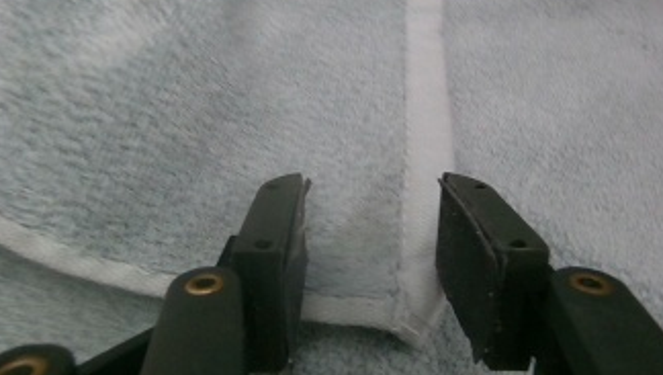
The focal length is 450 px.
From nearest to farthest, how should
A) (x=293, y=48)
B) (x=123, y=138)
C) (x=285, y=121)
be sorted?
(x=123, y=138), (x=285, y=121), (x=293, y=48)

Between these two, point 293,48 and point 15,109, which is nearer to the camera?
point 15,109

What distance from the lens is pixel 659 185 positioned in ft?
0.530

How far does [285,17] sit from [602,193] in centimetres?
13.5

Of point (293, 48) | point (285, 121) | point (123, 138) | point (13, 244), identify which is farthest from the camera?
point (293, 48)

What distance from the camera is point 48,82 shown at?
0.120m

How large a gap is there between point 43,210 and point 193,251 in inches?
1.31

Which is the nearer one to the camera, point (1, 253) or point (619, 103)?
point (1, 253)

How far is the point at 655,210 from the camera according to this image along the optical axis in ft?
0.500

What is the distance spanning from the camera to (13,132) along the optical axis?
10.6cm

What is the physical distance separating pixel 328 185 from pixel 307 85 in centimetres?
5.0

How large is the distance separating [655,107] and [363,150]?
13.5cm

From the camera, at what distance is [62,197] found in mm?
99

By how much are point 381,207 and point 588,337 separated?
0.223 ft

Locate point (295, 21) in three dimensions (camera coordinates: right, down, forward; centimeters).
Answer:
(-1.5, -6.7, 17.8)

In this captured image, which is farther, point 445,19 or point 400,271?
point 445,19

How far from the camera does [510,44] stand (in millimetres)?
192

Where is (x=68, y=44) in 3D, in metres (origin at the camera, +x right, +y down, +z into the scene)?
(-0.080, -0.044, 0.133)

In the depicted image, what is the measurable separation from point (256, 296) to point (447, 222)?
0.144ft

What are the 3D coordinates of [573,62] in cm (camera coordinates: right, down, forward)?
(10.5, -5.4, 19.1)

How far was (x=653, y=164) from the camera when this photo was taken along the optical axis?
16.6 cm

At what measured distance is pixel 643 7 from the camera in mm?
223

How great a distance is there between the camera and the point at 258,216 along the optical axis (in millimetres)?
84
